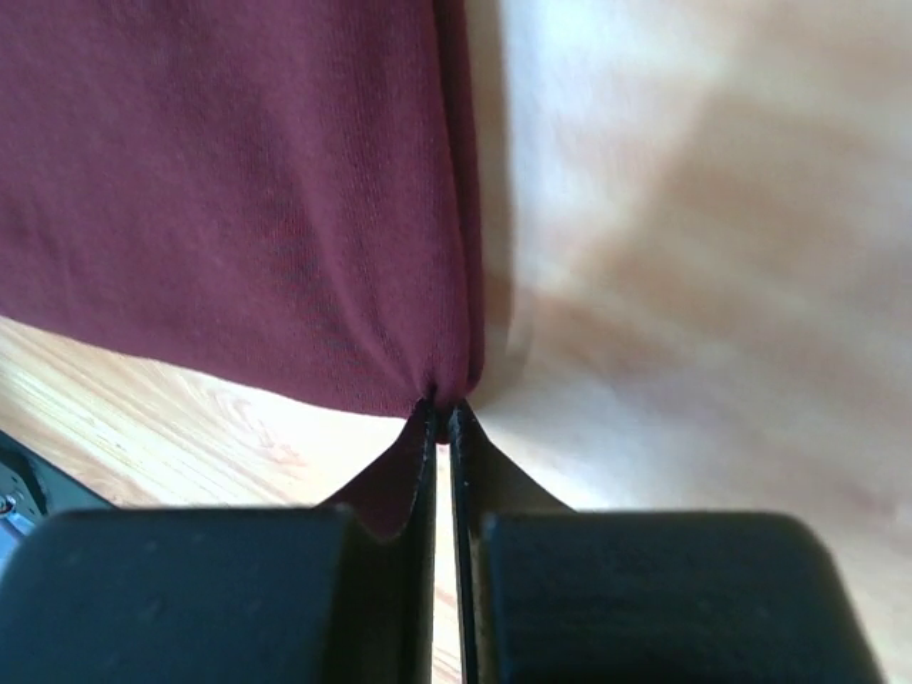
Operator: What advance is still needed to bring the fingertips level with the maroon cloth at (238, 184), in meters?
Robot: approximately 0.038 meters
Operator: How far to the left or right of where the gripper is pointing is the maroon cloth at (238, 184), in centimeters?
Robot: left 5.2 centimeters
